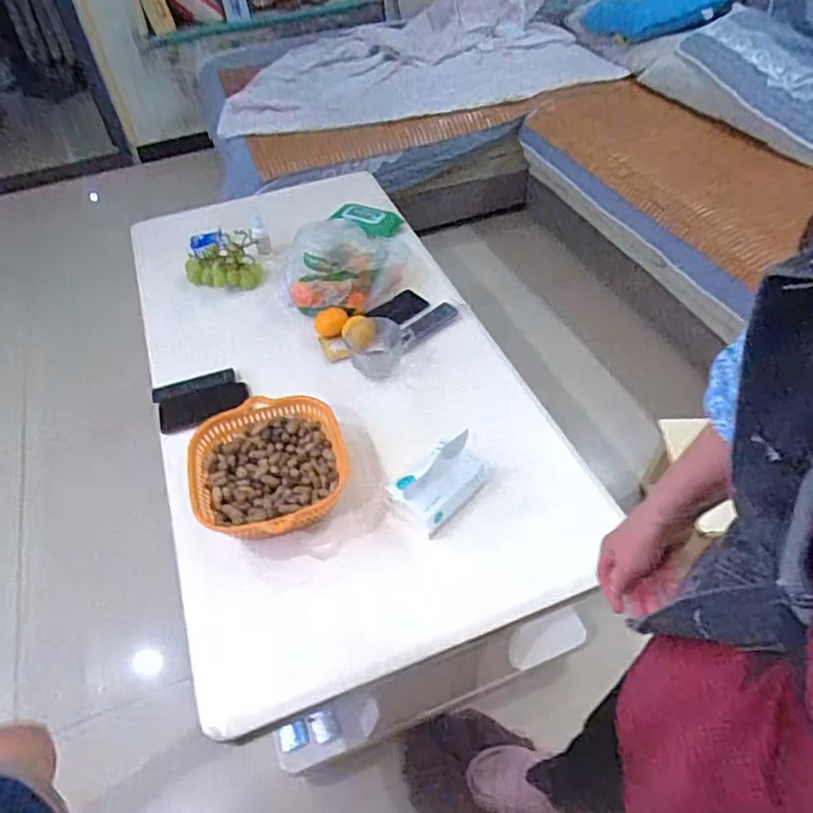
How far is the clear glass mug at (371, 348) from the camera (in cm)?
113.7
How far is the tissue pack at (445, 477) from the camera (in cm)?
92.3
